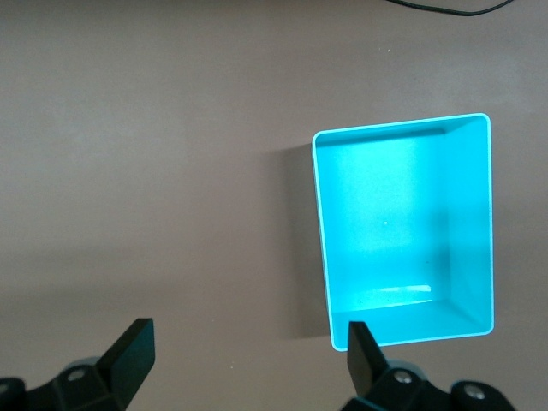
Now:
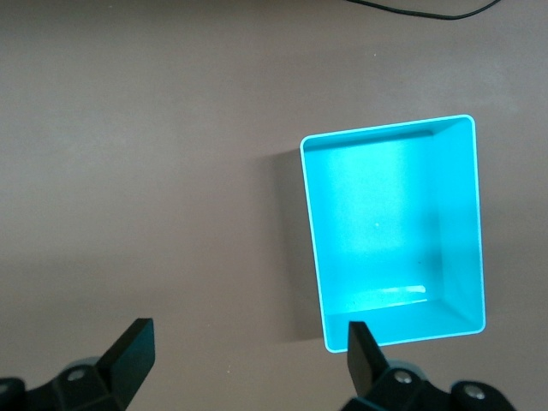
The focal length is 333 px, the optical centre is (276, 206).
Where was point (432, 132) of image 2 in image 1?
[445, 130]
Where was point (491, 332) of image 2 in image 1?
[499, 334]
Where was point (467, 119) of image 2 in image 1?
[483, 118]
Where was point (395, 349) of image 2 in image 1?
[400, 349]
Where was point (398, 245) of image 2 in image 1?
[407, 244]
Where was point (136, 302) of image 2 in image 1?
[140, 296]
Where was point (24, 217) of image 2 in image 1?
[28, 207]
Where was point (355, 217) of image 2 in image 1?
[364, 215]
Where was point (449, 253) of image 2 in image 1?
[458, 253]
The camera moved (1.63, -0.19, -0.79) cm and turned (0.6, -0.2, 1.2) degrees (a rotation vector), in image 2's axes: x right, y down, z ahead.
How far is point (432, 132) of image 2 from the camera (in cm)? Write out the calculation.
In image 1: (445, 130)
Lens distortion: small
Without the rotation = (445, 130) rotated by (-0.6, 0.2, -1.2) degrees = (444, 130)
Shift in x = 444 - 432 = 12 px
Pixels from centre = 444 - 276 = 168 px
Depth = (focal length * move right - pixels from centre * move ahead) / shift = (333 * 1.63 - 168 * (-0.79)) / 12 = (542.79 - (-132.72)) / 12 = 675.51 / 12 = 56.3 cm
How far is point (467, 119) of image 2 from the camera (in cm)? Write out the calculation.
In image 1: (483, 118)
Lens distortion: small
Without the rotation = (483, 118) rotated by (-0.6, 0.2, -1.2) degrees = (482, 117)
Shift in x = 482 - 467 = 15 px
Pixels from centre = 482 - 276 = 206 px
Depth = (focal length * move right - pixels from centre * move ahead) / shift = (333 * 1.63 - 206 * (-0.79)) / 15 = (542.79 - (-162.74)) / 15 = 705.53 / 15 = 47.0 cm
